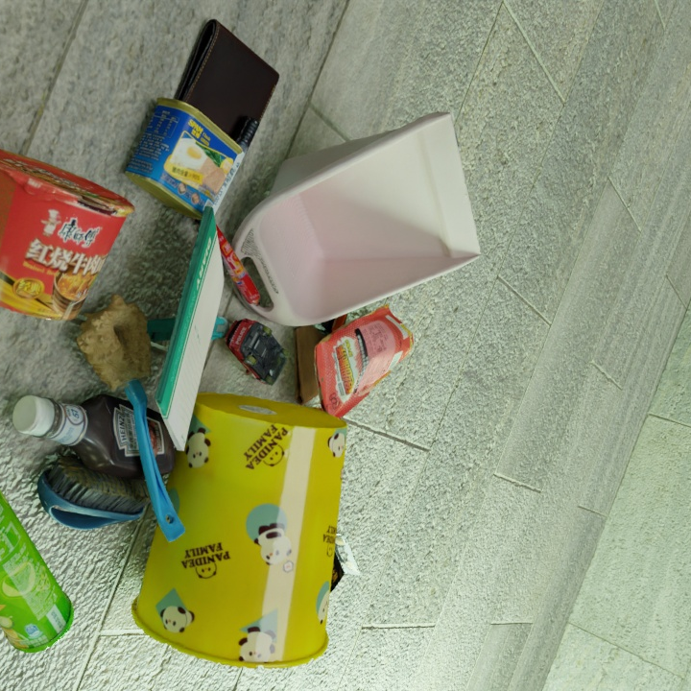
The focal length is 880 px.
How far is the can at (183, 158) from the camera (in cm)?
87.3
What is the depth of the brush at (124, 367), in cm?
87.8
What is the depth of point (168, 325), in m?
0.964
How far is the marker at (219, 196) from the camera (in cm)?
92.8
